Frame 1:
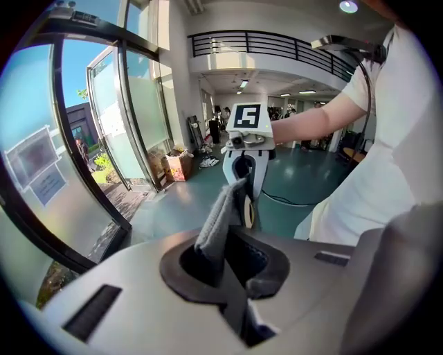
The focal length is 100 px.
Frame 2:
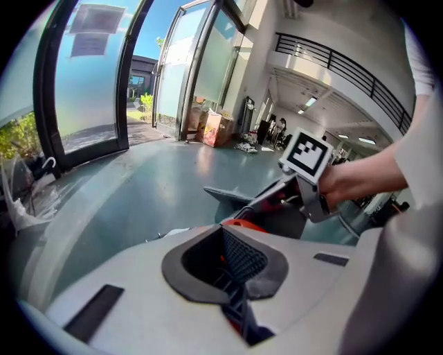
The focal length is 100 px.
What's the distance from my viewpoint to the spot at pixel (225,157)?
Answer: 144 cm
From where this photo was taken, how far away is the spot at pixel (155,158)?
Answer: 95 cm
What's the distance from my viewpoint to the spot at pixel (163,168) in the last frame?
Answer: 86 cm
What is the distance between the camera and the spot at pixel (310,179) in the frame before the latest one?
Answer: 186 cm
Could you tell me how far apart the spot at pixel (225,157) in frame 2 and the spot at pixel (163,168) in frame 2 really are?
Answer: 83 cm
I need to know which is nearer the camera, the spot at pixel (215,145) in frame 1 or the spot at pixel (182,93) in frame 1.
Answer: the spot at pixel (182,93) in frame 1
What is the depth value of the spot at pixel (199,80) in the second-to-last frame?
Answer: 297 cm
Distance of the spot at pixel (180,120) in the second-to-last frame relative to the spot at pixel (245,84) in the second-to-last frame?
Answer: 344 cm
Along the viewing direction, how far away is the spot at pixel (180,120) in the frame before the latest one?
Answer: 206 cm
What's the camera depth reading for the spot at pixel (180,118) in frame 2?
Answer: 131 cm
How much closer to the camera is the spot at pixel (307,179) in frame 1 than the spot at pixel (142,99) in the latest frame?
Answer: 45 cm
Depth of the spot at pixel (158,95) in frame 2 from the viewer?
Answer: 130 cm
